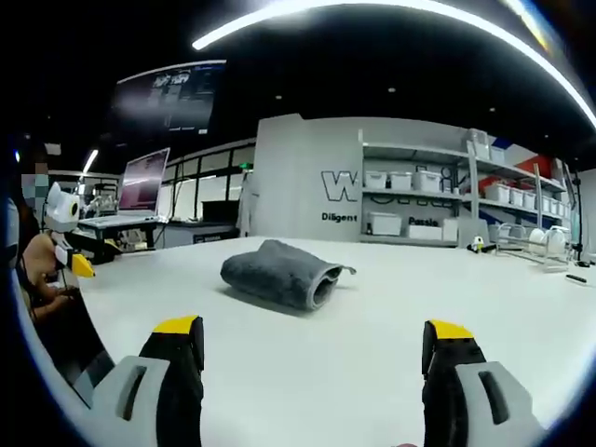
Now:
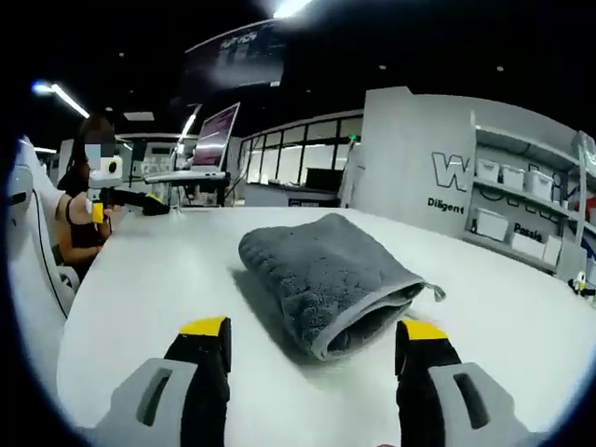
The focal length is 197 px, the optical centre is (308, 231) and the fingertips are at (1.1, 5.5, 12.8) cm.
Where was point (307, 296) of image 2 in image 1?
[294, 277]
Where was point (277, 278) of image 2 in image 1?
[272, 277]
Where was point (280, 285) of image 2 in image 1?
[275, 279]
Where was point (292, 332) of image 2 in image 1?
[291, 299]
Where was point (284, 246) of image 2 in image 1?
[261, 261]
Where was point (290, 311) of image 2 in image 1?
[287, 290]
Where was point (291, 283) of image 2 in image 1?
[281, 277]
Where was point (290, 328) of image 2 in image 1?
[289, 297]
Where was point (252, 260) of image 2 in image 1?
[245, 274]
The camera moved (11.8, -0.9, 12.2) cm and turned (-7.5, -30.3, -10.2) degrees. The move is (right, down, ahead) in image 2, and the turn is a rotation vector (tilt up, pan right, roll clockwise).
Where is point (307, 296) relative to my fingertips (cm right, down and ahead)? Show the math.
In image 1: (294, 277)
Lens distortion: small
Without the rotation = (294, 277) rotated by (7.5, 30.3, 10.2) degrees = (397, 260)
Shift in x = 397 − 307 = 90 px
Pixels from centre = 397 − 308 = 89 px
Depth = (focal length × move right − pixels from centre × move ahead) / shift = (197 × 11.8 − 89 × 12.2) / 90 = (2324.6 − 1085.8) / 90 = 1238.8 / 90 = 13.8 cm
Right of the camera ≈ 0.0 cm
Down from the camera ≈ 4.7 cm
From the fingertips = (right, down, depth) − fingertips = (0.0, 4.7, 13.8) − (1.1, 5.5, 12.8) = (-1.1, -0.8, 1.0) cm
Is that point where the fingertips would close? maybe
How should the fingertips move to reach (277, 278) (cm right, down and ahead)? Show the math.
In image 1: (272, 277)
Lens distortion: small
Without the rotation = (272, 277) rotated by (7.5, 30.3, 10.2) degrees = (373, 254)
Shift in x = 373 − 277 = 96 px
Pixels from centre = 373 − 308 = 65 px
Depth = (focal length × move right − pixels from centre × move ahead) / shift = (197 × 11.8 − 65 × 12.2) / 96 = (2324.6 − 793) / 96 = 1531.6 / 96 = 16.0 cm
Right of the camera = (x − centre x) × depth / focal length = (277 − 308) × 16.0 / 197 = -2.5 cm
Down from the camera = (y − centre y) × depth / focal length = (278 − 231) × 16.0 / 197 = 3.8 cm
From the fingertips = (right, down, depth) − fingertips = (-2.5, 3.8, 16.0) − (1.1, 5.5, 12.8) = (-3.6, -1.7, 3.2) cm
Is that point where the fingertips would close? no
